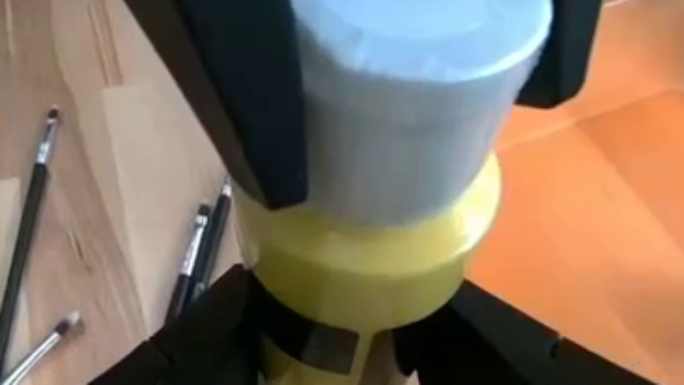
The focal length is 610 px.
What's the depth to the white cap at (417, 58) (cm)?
It's about 4.8 cm away.
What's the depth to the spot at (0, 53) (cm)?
It's about 31.8 cm away.
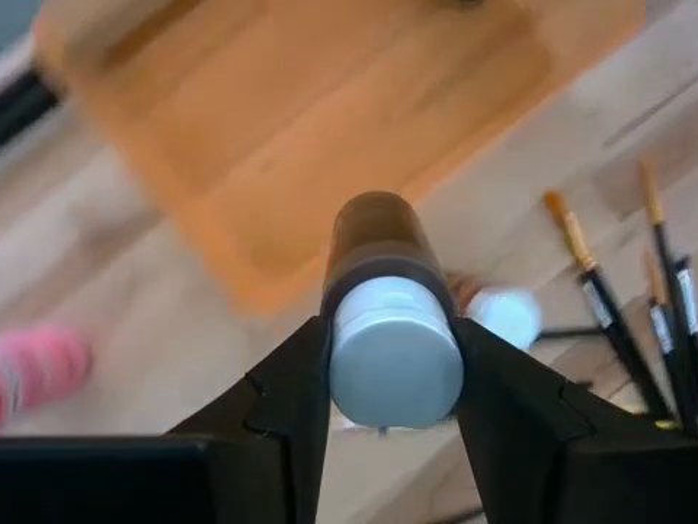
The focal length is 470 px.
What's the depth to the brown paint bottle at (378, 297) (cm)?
It's about 9.2 cm away.
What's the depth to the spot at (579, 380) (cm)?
It's about 30.5 cm away.
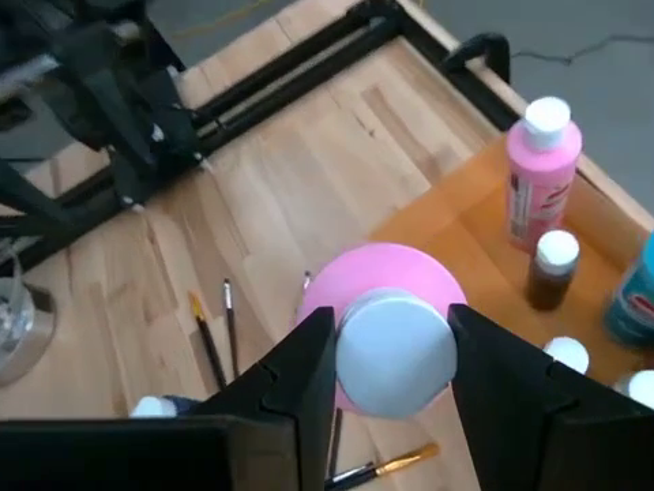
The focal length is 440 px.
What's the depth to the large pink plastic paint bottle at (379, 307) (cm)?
It's about 9.3 cm away.
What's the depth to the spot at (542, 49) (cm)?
It's about 150.7 cm away.
